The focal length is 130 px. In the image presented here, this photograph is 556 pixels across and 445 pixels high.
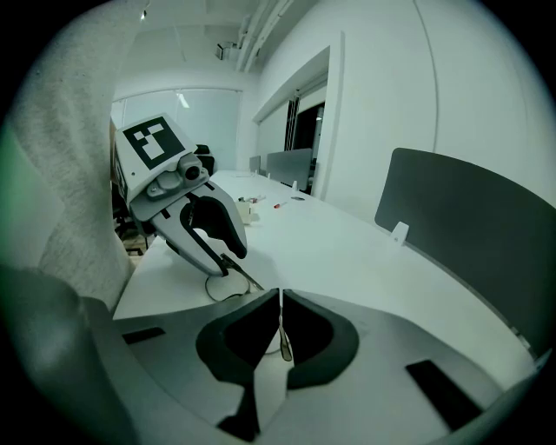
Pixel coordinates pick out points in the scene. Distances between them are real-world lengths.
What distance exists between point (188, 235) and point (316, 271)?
182 millimetres

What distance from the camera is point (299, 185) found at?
0.81 m

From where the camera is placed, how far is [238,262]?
0.649 ft

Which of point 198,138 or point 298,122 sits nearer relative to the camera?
point 298,122

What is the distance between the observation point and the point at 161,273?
0.15 metres

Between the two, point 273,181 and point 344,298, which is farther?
point 273,181

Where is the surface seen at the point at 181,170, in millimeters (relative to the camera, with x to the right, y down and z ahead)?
(-110, -59, 121)

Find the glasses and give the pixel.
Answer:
[280,329]

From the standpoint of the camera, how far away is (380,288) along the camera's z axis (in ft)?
0.54

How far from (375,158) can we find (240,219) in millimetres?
583

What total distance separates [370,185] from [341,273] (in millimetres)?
472

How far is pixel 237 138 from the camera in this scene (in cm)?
231.8

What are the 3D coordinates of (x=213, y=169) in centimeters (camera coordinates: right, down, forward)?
(-131.1, -107.3, 232.4)

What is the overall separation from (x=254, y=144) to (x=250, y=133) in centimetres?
25.0

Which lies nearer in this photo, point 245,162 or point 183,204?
point 183,204

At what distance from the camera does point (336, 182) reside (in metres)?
0.66

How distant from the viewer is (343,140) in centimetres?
57.1

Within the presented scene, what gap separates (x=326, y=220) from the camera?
1.320 ft
